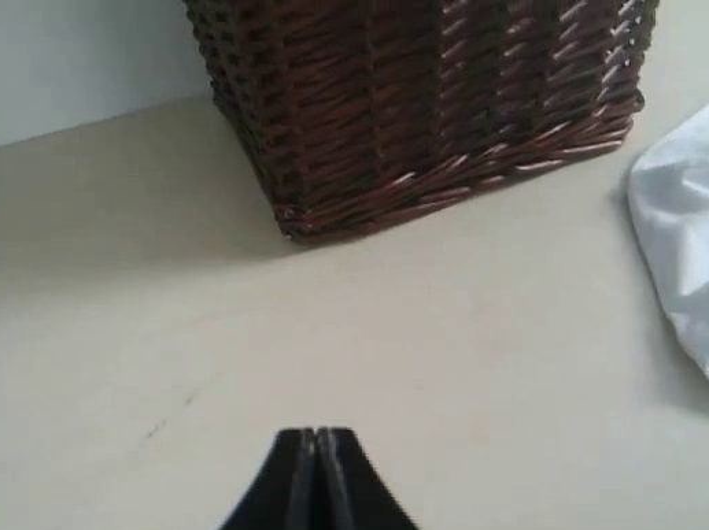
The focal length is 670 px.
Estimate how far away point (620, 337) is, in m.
0.383
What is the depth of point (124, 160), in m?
0.565
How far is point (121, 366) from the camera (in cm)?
41.3
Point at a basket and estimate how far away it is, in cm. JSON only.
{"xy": [424, 97], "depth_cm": 40.5}
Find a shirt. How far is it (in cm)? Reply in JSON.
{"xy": [697, 245], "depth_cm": 39.1}
